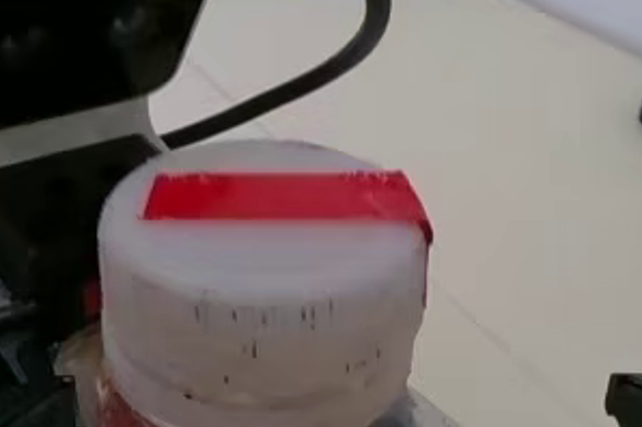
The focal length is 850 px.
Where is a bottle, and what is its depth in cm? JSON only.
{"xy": [248, 400], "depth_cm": 9.9}
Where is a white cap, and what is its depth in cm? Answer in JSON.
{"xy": [261, 335], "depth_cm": 9.4}
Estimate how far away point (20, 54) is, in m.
0.125
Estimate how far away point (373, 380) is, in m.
0.103
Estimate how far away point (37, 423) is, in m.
0.088
